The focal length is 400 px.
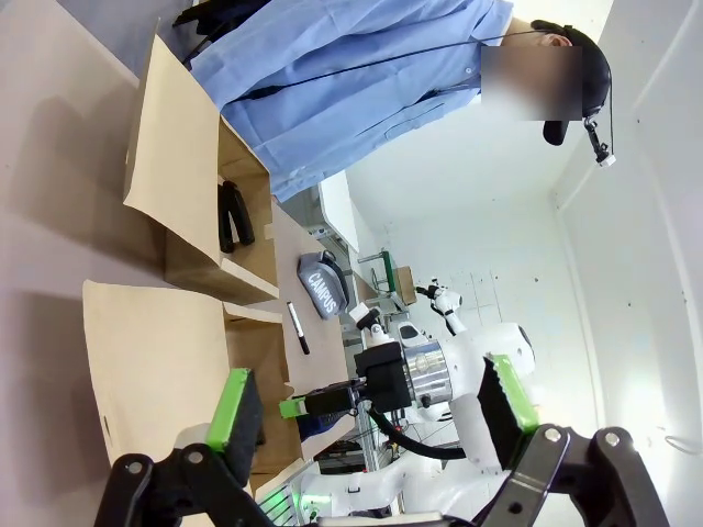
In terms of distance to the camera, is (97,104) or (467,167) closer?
(97,104)

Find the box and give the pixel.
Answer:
[181, 155]

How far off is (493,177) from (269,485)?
343.4 centimetres

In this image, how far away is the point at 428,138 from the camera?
114.67 inches

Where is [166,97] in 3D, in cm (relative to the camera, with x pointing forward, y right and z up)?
(38.0, -20.4, 19.0)

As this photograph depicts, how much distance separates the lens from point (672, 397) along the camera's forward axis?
1878mm

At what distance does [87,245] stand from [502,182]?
361.1cm

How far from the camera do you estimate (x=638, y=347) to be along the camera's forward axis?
2.343 meters

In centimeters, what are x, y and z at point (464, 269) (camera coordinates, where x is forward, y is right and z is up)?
(357.1, 103.7, -0.2)

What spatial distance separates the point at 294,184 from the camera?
949 mm

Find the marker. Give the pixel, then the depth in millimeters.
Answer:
(299, 328), 903 millimeters

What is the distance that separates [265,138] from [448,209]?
3.185 meters

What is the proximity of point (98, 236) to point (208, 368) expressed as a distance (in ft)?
0.616

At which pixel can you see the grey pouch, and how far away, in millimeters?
(323, 286), 1055 millimeters

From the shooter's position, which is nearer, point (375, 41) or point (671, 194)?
point (375, 41)

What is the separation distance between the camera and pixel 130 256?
41.9 centimetres

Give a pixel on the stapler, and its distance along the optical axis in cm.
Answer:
(234, 215), 63.3 cm

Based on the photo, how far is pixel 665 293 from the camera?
1.986 meters

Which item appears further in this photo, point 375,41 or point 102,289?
point 375,41

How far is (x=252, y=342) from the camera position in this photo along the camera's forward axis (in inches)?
24.74

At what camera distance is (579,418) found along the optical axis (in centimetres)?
299.7
